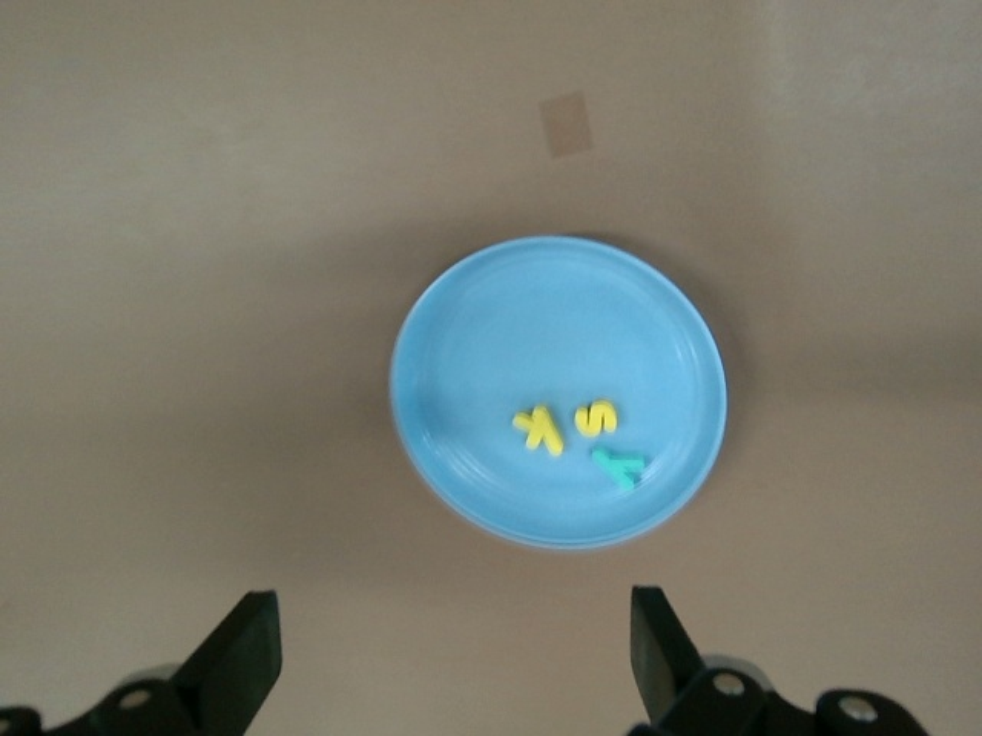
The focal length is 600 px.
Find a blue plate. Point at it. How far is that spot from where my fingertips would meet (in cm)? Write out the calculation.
Where the fingertips would meet: pixel (458, 599), depth ≈ 16.4 cm
Blue plate: pixel (507, 338), depth ≈ 35.9 cm
Ahead = object depth - fingertip depth = 35.9 - 16.4 = 19.5 cm
Right of the fingertips ≈ 1.7 cm
Down from the fingertips ≈ -8.4 cm
Total distance = √(ahead² + right² + down²) = √(19.5² + 1.7² + (-8.4)²) = 21.3 cm
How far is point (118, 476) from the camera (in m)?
0.48
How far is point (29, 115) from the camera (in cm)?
38.4
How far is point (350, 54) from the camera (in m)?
0.33
